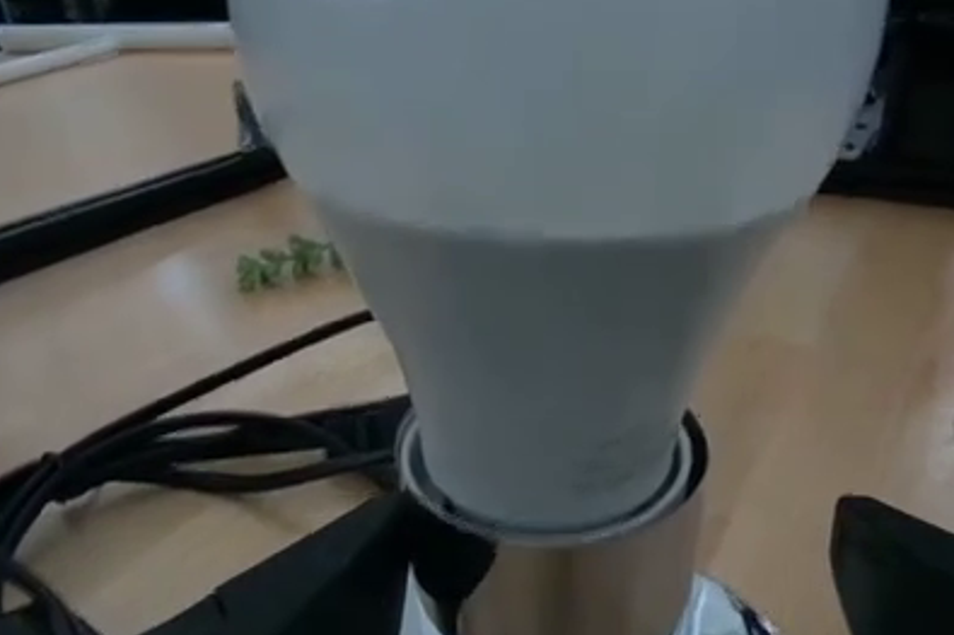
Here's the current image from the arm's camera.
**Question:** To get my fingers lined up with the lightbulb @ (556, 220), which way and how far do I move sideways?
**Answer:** left by 0.9 cm

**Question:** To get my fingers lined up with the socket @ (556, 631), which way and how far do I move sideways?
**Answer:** left by 0.9 cm

